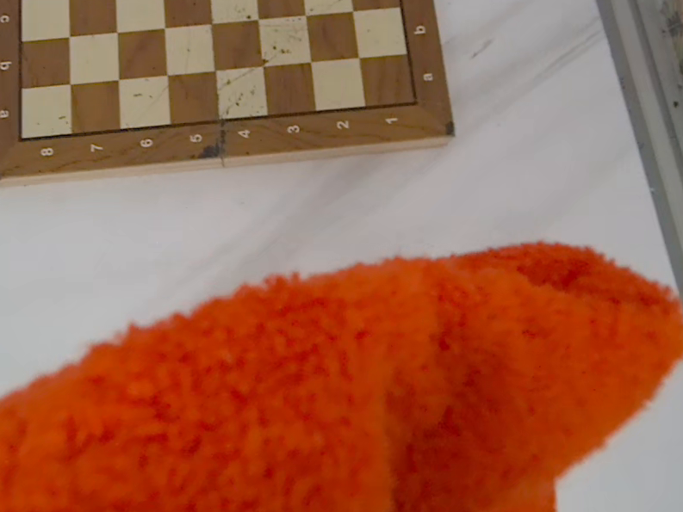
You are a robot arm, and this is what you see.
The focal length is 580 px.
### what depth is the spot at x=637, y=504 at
The spot at x=637, y=504 sits 303 mm from the camera.

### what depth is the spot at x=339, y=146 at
The spot at x=339, y=146 sits 299 mm from the camera.

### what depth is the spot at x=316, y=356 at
The spot at x=316, y=356 sits 66 mm from the camera.

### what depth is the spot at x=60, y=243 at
The spot at x=60, y=243 sits 283 mm from the camera.

